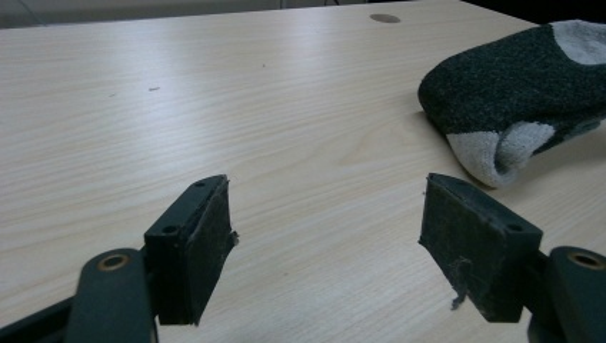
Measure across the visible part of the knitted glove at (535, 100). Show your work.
True size ≈ 8.9 cm
Endpoints: (497, 40), (561, 140)
Size in the image = √((561 − 497)² + (140 − 40)²) = 119 px
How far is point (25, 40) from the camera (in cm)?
32.0
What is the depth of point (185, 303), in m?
0.07
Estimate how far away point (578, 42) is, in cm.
22.1
